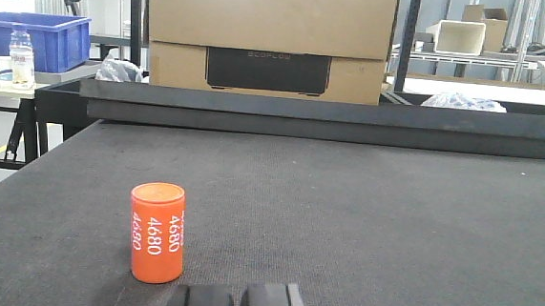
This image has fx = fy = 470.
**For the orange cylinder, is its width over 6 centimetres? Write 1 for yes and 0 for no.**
0

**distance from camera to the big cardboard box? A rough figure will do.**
88 centimetres.

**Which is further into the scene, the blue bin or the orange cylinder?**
The blue bin.

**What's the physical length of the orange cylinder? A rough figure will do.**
9 centimetres.

